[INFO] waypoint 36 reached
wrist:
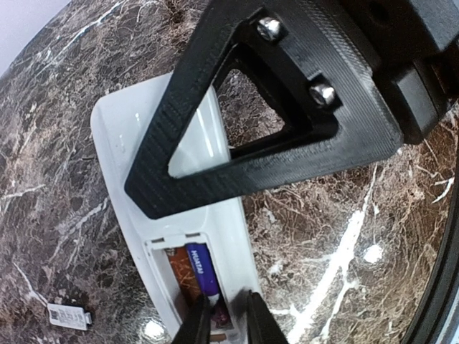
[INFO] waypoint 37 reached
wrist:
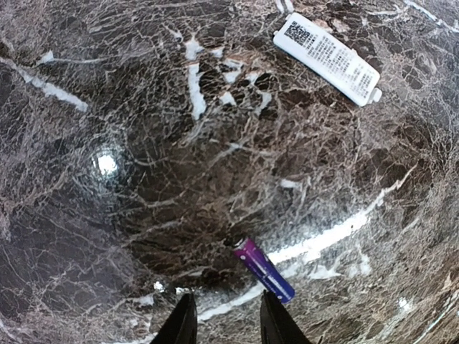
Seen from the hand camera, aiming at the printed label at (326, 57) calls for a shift up.
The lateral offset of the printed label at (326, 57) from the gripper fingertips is 48 mm right.
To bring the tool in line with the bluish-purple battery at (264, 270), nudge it right.
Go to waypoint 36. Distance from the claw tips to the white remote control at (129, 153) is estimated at 71 mm.
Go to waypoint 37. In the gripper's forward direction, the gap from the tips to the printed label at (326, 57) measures 56 mm.
